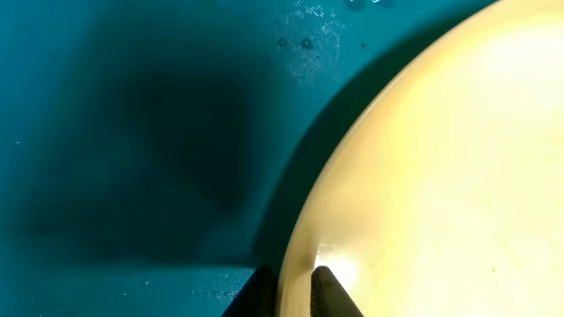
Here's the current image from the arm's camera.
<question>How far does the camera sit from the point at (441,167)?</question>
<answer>About 9.7 cm from the camera.</answer>
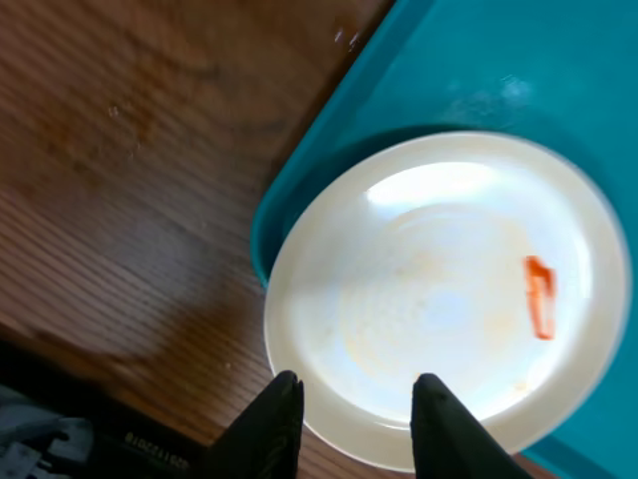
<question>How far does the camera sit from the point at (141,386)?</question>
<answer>About 26.7 cm from the camera.</answer>
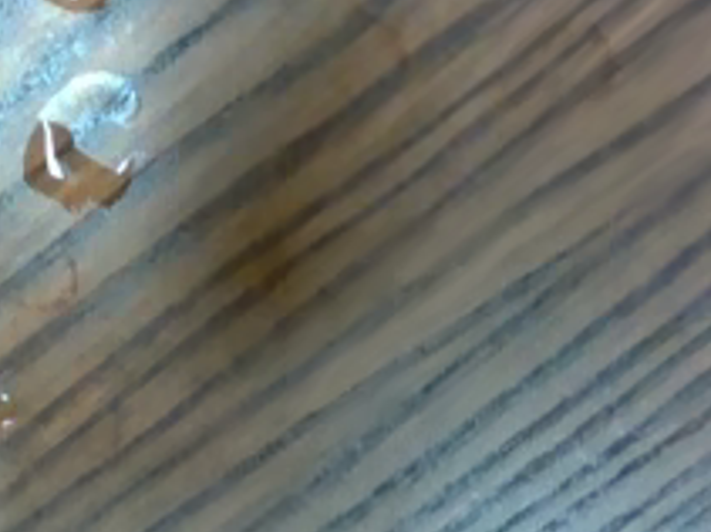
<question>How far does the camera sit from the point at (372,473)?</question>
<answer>About 15.1 cm from the camera.</answer>
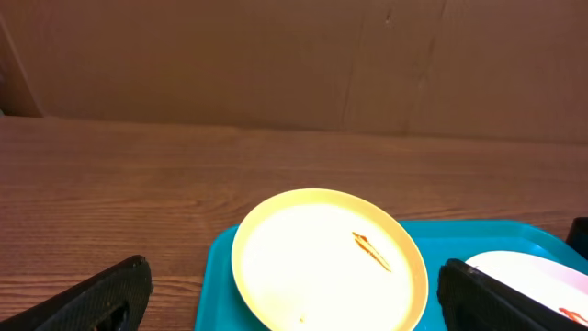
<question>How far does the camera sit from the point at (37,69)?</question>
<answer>About 53.5 cm from the camera.</answer>
